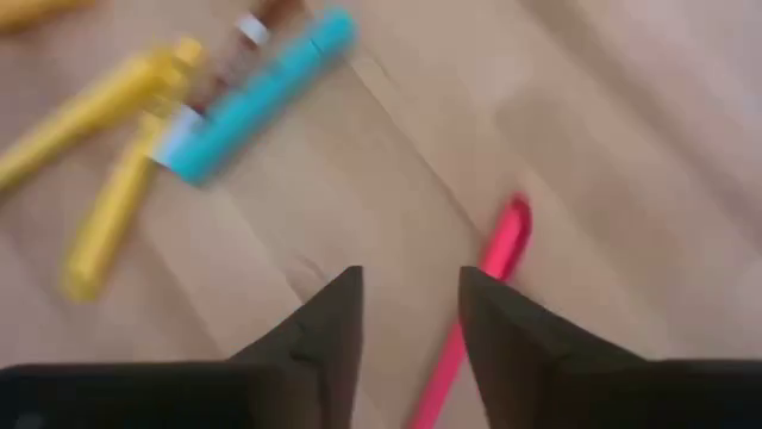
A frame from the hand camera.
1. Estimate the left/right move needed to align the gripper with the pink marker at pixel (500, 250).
4.9 centimeters right
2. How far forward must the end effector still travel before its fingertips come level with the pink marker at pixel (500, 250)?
7.6 centimeters
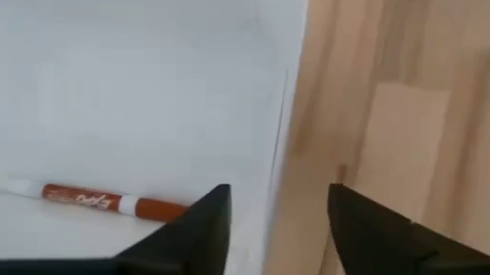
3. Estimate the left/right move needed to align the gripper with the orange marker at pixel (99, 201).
10.5 centimeters left
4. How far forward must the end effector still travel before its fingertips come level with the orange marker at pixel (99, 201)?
6.8 centimeters
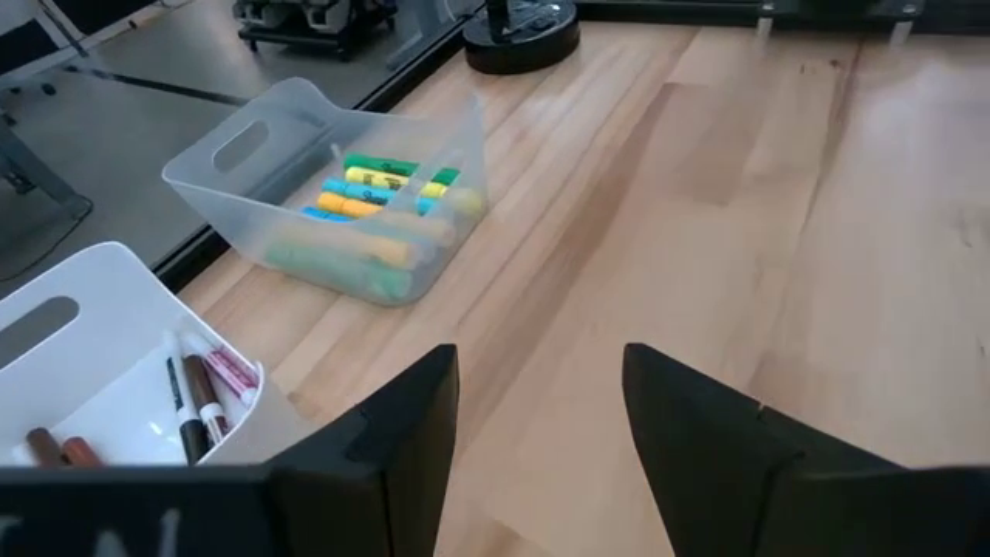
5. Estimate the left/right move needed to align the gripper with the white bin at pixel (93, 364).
26.8 centimeters left
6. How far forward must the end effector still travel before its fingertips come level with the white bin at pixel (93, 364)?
18.0 centimeters
